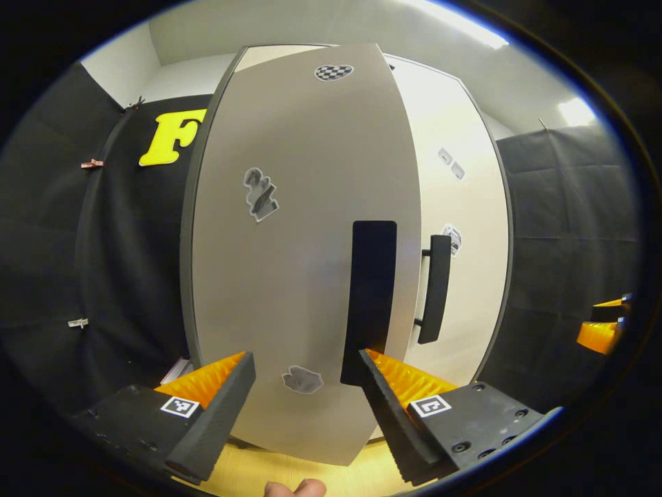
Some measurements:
- measured depth of the surface at (403, 404) (inches): 2.8
- distance from camera to the surface at (216, 259) (inches): 8.4
- the surface at (163, 233) camera distance (inches): 23.9
